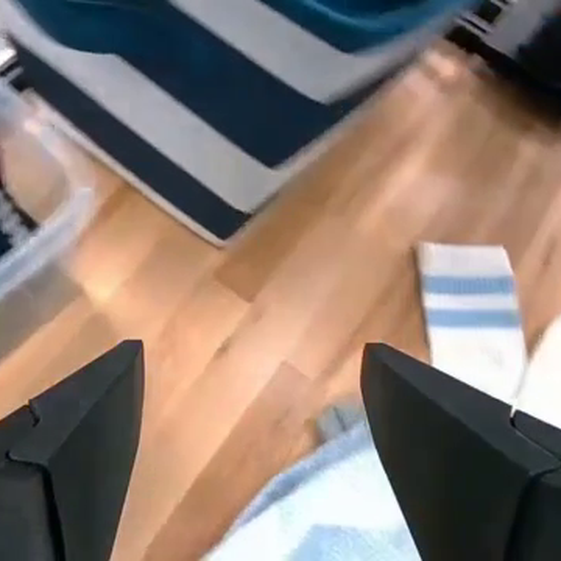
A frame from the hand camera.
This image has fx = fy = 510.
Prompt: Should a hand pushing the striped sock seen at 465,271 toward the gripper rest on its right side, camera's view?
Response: yes

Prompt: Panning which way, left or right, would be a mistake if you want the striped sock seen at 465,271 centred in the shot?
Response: left

